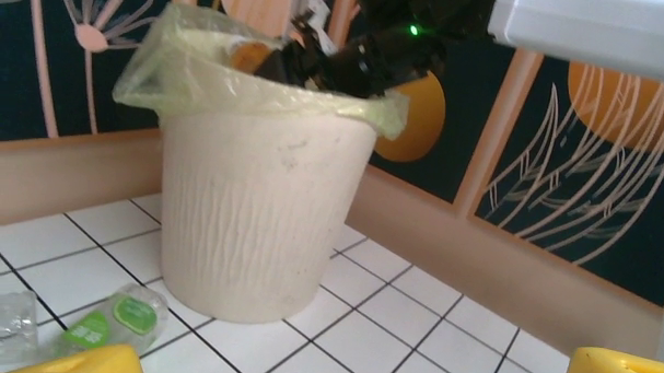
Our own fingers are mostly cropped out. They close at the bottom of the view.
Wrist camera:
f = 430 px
Determine the axial distance between the fingertips and the bin at (266, 158). [centimeters]
Answer:
32.2
How far is the crushed green-labelled bottle at (132, 316) from where the fingertips are in centimeters?
Answer:
39.5
side-to-side offset of the bin at (266, 158) from fingertips
[centimeters]
Answer:
left 8.1
